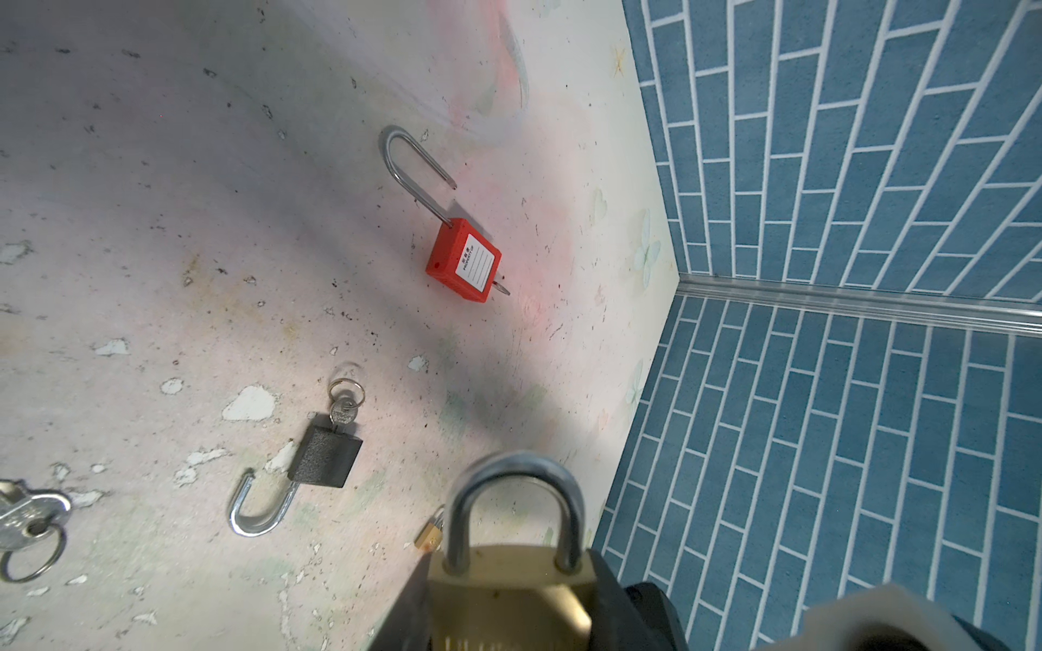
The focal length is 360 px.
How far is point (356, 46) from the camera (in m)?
0.187
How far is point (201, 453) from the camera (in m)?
0.170
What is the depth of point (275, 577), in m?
0.210
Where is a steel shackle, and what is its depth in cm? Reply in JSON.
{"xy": [457, 511], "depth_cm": 8.3}
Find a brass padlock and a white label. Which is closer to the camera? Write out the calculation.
Brass padlock: pixel (512, 595), depth ≈ 7.6 cm
White label: pixel (475, 261), depth ≈ 25.5 cm
Comparison: 7.6 < 25.5
Answer: brass padlock
